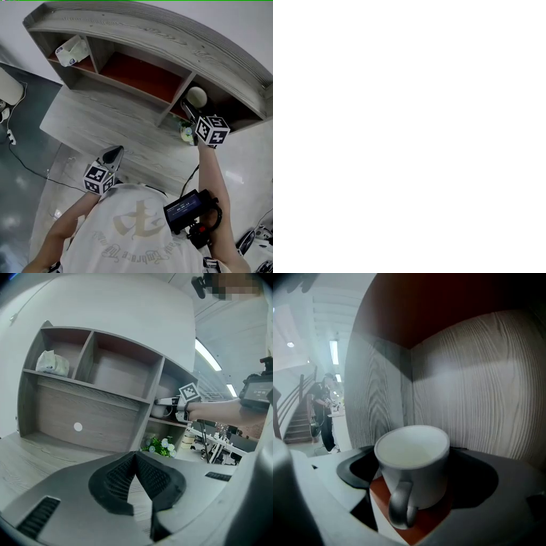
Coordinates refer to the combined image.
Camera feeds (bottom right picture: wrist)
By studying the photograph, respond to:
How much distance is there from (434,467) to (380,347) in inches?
8.55

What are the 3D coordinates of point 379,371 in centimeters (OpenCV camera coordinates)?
(-5.8, -7.2, 13.9)

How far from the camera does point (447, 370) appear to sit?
132 mm

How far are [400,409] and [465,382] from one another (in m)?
0.135

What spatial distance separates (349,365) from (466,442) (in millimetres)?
242

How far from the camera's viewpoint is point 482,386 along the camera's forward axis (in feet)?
0.305

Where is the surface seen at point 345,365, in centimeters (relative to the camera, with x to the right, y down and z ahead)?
(-10.4, -7.0, 10.1)

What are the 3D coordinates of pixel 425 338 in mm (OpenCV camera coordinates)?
(34, -156, 138)

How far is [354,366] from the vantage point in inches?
4.31

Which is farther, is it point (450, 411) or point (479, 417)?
point (450, 411)

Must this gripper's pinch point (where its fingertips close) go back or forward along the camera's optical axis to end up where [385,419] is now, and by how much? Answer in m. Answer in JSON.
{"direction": "forward", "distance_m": 0.042}

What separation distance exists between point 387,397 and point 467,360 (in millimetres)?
159

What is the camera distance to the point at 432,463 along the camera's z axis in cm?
7.1

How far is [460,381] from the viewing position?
0.386 ft

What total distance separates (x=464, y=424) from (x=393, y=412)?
5.34 inches

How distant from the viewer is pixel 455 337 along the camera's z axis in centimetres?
10.5

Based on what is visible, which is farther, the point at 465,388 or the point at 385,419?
the point at 385,419

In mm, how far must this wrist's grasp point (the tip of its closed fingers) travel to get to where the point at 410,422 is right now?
85

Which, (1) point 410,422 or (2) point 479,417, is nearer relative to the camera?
(2) point 479,417

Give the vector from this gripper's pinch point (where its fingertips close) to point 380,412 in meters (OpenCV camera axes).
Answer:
(-0.051, -0.044, 0.036)

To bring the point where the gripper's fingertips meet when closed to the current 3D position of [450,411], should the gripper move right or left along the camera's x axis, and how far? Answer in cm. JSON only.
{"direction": "right", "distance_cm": 7.9}

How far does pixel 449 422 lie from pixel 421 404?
77 millimetres

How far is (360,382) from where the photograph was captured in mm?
119

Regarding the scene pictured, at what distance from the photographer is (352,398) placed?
113mm

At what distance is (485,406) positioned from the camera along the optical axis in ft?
0.307
